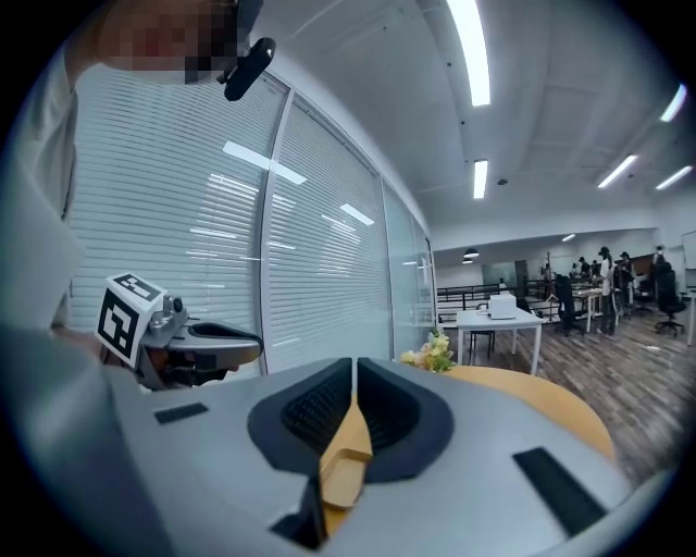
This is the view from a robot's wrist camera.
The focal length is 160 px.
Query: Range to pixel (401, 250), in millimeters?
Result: 1802 millimeters
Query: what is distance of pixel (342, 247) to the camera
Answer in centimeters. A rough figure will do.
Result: 91 centimeters
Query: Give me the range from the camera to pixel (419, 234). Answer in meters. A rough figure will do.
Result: 2.84 meters
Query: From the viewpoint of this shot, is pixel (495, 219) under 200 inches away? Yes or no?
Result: Yes
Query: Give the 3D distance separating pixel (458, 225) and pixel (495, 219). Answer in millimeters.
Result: 988 millimeters
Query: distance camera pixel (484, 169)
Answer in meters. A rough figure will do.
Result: 1.77 meters
